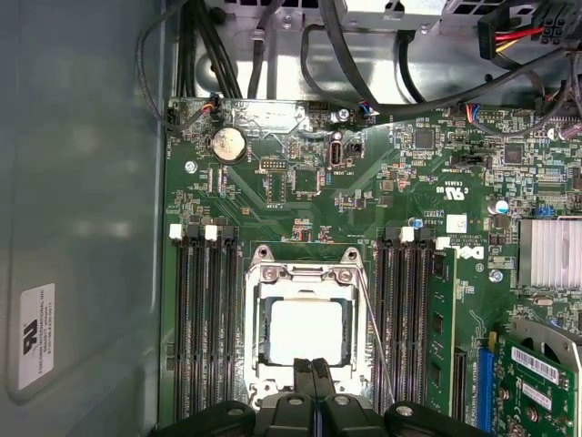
<question>Less than 10 cm from the camera: is that where the finned heat sink at pixel x=550, y=250 is?</question>
<answer>no</answer>
<question>Would you say the point at x=365, y=148 sits under 30 cm away from the camera?</question>
<answer>yes</answer>
<question>For this image, determine the depth of the green card at pixel x=536, y=365.</question>
<answer>approx. 17.9 cm</answer>
